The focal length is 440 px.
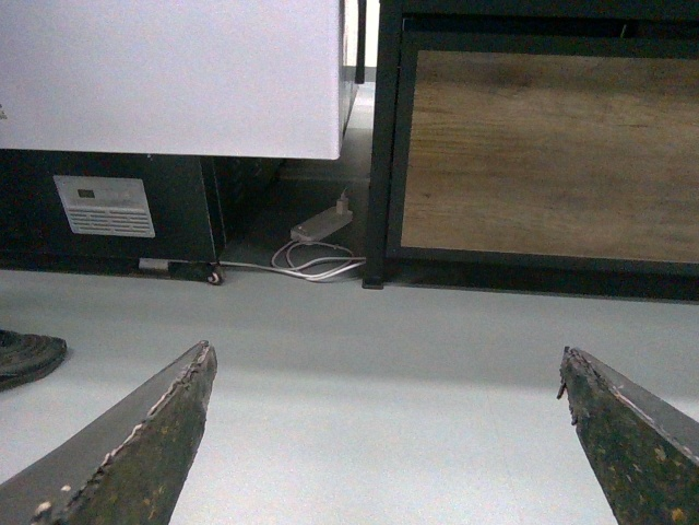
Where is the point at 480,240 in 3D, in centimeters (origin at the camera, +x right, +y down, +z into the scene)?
(29.1, -5.9, 96.5)

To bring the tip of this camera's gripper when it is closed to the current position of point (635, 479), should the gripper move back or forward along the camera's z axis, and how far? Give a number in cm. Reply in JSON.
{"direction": "back", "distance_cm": 2.5}

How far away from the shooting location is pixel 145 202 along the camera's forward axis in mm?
976

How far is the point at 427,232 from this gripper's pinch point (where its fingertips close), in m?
0.879

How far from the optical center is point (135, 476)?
6.9 cm

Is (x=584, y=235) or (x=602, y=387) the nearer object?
(x=602, y=387)

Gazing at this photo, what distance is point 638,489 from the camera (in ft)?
0.250

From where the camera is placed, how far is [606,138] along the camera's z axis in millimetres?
829

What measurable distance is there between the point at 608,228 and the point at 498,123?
0.348 meters

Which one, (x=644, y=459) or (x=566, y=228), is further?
(x=566, y=228)

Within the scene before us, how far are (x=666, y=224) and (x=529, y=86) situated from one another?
439mm

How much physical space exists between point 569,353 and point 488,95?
80.7cm

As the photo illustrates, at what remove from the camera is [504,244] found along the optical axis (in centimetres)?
96.8

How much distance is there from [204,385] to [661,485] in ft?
0.283

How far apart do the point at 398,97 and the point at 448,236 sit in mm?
320

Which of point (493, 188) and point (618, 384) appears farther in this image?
point (493, 188)

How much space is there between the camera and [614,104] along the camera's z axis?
2.611 ft

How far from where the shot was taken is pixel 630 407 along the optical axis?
77mm

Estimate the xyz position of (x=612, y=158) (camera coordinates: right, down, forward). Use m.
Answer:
(0.516, -0.213, 0.844)

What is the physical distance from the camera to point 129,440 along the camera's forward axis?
6.7 centimetres

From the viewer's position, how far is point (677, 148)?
0.831 metres

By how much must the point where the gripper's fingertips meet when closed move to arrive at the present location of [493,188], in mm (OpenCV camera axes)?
(289, -182, 794)

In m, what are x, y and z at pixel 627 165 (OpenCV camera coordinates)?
(0.551, -0.199, 0.852)

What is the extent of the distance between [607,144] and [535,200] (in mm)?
163

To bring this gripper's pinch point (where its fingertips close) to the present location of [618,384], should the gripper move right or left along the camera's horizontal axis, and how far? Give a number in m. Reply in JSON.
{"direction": "right", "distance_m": 0.043}
